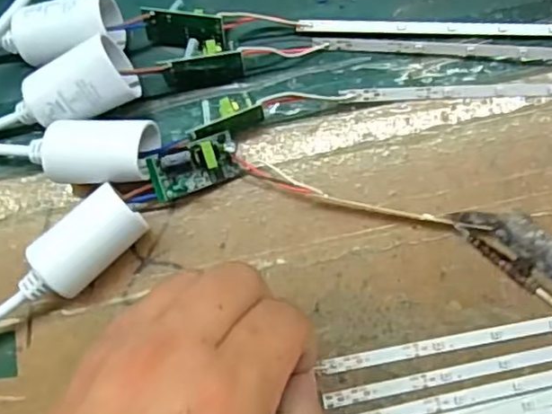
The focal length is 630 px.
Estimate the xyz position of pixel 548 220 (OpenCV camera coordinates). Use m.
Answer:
(0.124, 0.006, 0.277)

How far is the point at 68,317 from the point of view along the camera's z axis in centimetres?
28.0

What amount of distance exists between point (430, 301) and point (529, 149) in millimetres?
85

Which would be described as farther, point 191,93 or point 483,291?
point 191,93

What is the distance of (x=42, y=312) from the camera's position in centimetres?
28.1

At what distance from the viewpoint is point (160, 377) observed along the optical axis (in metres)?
0.19

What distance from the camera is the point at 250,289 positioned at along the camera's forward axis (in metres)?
0.23

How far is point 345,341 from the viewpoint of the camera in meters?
0.27

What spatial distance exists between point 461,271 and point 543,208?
48 millimetres

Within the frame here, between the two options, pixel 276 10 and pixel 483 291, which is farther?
pixel 276 10

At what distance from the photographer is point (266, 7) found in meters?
0.31

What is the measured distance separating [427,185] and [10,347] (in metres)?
0.19

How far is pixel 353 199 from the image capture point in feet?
0.93

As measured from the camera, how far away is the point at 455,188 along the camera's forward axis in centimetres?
28.2

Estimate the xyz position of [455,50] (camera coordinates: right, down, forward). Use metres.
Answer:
(0.088, -0.077, 0.296)

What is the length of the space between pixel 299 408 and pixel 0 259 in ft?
0.48

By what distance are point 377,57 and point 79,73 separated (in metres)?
0.14

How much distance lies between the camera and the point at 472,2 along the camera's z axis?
306mm

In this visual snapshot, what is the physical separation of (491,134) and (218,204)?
0.429 ft

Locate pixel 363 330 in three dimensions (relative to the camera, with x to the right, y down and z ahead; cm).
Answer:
(3.8, 5.2, 27.2)
